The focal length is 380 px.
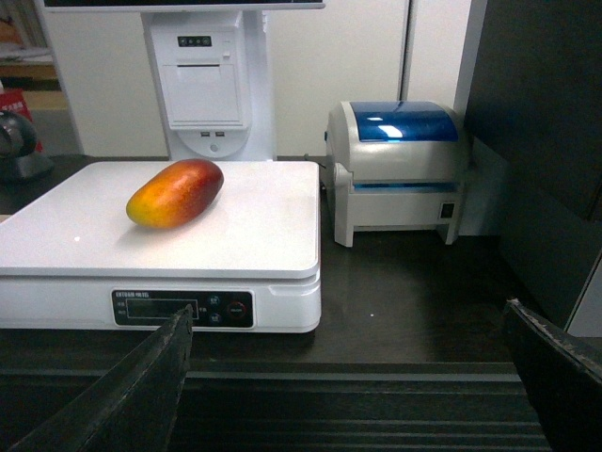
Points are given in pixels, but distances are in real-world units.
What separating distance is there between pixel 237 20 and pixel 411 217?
1.205 feet

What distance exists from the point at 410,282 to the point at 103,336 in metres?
0.349

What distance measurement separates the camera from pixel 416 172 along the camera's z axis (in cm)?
48.7

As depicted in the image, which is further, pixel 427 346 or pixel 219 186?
pixel 219 186

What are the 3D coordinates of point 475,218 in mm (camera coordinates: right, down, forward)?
(237, -23, 542)

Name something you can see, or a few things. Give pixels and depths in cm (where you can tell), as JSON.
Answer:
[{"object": "mango", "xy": [176, 193], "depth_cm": 38.3}, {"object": "scale", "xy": [255, 227]}]

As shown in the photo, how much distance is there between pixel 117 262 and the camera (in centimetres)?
35.3

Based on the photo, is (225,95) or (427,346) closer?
(427,346)

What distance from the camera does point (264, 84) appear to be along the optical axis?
605 millimetres

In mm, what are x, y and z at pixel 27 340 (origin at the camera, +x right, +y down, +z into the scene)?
(-284, 106, 385)

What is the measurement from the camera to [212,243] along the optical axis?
0.380m

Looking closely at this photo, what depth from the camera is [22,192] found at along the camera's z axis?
2.339 feet

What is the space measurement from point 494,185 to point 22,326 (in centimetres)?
56.8

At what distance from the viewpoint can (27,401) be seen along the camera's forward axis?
1.264 feet

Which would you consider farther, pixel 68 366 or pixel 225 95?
pixel 225 95

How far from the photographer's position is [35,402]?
15.19 inches

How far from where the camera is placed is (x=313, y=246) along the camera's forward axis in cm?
37.6

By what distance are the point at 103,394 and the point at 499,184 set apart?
0.533 m
